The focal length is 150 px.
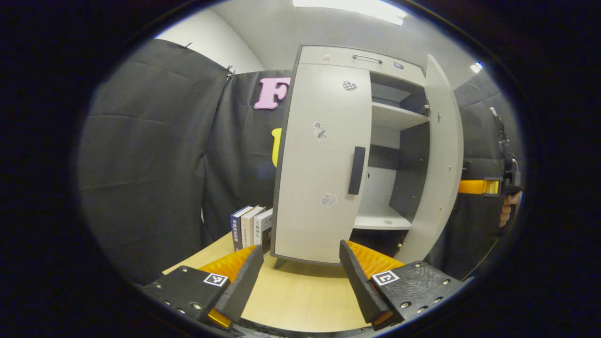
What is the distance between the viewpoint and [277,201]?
0.512 meters

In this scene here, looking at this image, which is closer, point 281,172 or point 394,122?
point 281,172

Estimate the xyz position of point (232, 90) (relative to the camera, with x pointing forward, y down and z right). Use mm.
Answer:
(1019, -781, -568)

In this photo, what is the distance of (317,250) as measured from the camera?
50.8cm

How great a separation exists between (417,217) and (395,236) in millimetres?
195

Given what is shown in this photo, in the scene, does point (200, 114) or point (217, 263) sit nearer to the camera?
point (217, 263)

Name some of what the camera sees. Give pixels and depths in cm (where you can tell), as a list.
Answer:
- double-door shoe cabinet [328,155]: 46.2 cm
- shelves [396,117]: 49.9 cm
- light wooden table [300,300]

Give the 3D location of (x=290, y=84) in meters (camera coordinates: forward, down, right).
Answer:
(0.461, -0.355, -0.030)

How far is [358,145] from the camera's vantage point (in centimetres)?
44.2

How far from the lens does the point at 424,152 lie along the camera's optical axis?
17.82 inches

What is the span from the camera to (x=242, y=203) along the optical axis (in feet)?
3.531

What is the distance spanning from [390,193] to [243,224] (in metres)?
0.814

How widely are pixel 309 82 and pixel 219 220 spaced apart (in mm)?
1236

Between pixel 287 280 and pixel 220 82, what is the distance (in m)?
1.657

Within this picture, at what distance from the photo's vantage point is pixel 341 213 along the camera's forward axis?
0.474 meters

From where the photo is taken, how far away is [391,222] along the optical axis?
51.5 centimetres

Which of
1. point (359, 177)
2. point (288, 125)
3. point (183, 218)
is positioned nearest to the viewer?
point (359, 177)

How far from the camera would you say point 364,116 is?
1.403 ft
